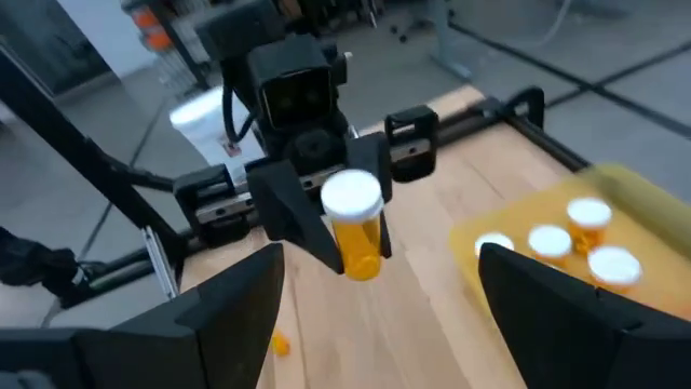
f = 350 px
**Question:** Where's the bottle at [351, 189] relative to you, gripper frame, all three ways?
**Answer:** Left: 0.9 cm; up: 0.5 cm; forward: 4.9 cm.

